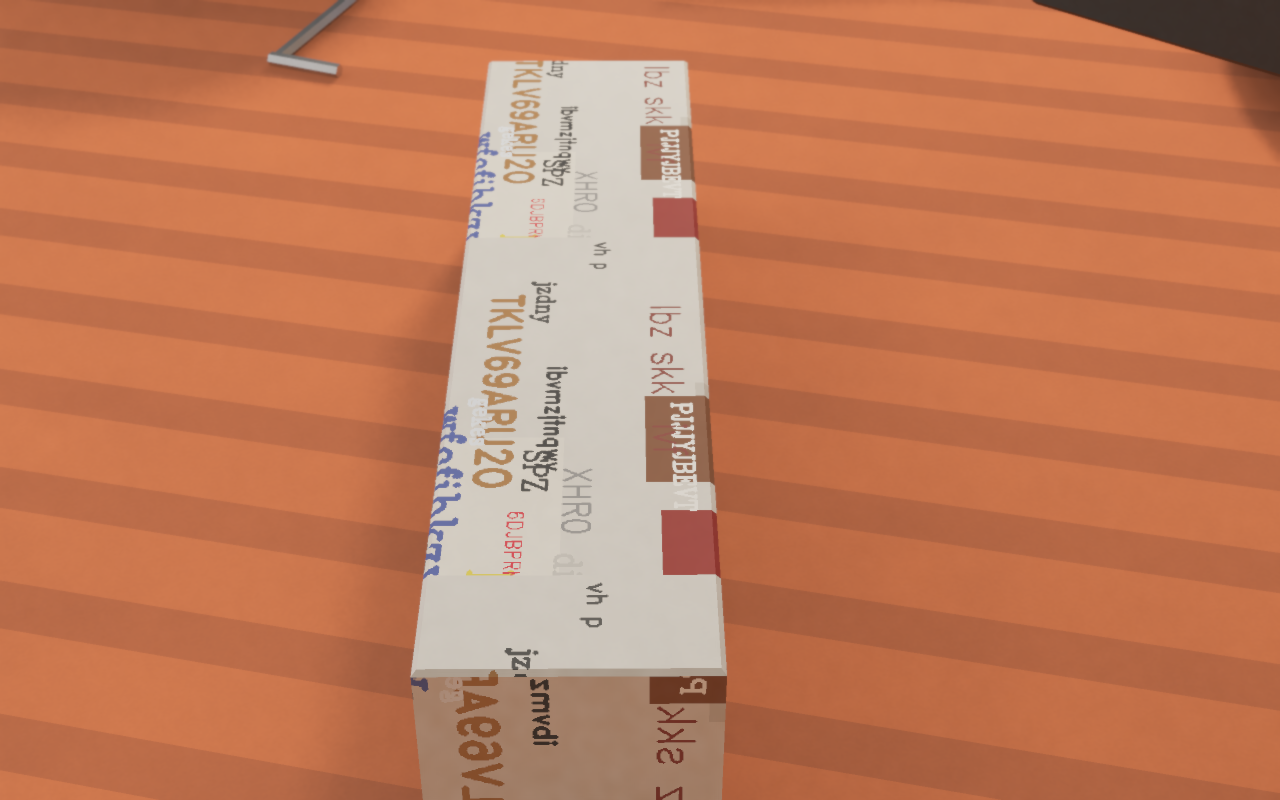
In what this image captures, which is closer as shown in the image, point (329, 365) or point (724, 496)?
point (724, 496)

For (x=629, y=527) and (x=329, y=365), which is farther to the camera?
(x=329, y=365)

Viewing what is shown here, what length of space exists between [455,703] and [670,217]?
5.08 inches

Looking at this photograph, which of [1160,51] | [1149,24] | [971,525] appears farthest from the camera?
[1160,51]

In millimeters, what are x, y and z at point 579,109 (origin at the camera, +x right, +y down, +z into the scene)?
(-13, -63, 396)

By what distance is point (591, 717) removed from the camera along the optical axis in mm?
265

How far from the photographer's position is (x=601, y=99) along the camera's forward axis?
0.399 m

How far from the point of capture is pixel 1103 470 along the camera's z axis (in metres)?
0.356

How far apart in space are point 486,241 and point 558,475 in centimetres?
7.3

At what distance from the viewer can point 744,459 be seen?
1.177 feet

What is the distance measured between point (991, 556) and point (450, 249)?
15.1 centimetres

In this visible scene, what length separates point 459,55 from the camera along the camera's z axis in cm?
50.0

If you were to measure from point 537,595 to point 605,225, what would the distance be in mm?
106

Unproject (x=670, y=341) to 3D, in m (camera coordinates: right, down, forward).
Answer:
(0.005, -0.010, 0.325)

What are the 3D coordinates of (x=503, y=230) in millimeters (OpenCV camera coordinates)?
(-26, -33, 356)

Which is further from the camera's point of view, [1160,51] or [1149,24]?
[1160,51]

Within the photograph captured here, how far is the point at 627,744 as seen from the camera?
269 millimetres

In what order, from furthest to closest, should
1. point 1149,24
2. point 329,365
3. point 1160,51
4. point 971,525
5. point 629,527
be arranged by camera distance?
point 1160,51, point 329,365, point 971,525, point 1149,24, point 629,527

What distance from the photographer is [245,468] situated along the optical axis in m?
0.356

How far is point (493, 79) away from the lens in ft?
1.335

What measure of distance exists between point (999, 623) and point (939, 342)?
86 millimetres

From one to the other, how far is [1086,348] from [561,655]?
0.172 meters

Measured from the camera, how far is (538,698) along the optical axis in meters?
0.263
